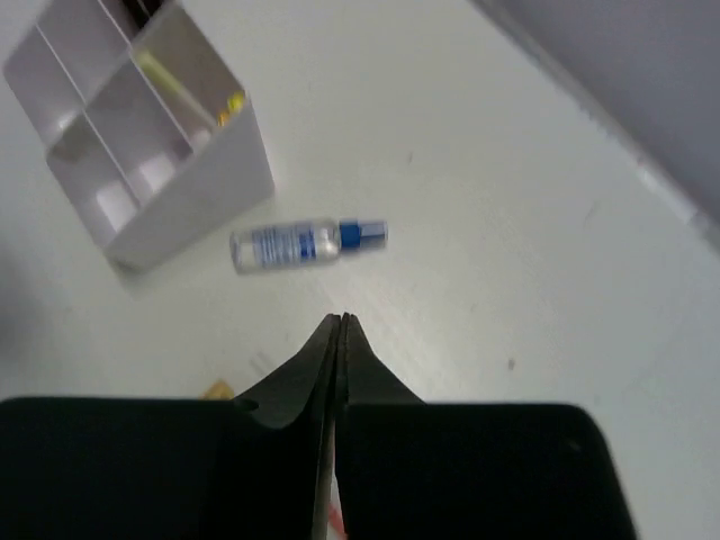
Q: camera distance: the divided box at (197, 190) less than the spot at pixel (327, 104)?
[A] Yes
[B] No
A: [A] Yes
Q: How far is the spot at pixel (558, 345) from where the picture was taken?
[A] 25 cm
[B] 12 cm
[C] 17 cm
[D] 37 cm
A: [D] 37 cm
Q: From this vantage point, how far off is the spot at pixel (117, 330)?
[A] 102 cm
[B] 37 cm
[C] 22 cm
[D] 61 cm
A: [B] 37 cm
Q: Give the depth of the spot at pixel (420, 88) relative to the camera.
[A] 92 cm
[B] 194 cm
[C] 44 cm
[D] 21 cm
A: [C] 44 cm
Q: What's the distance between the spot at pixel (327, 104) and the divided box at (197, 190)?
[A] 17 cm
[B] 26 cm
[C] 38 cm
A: [A] 17 cm
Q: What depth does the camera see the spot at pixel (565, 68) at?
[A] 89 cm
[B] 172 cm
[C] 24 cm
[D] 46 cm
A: [D] 46 cm
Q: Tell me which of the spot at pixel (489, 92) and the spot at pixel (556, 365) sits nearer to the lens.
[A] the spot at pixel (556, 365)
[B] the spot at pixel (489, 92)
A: [A] the spot at pixel (556, 365)
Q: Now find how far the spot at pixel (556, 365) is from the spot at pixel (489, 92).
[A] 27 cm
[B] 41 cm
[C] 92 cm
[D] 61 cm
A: [A] 27 cm
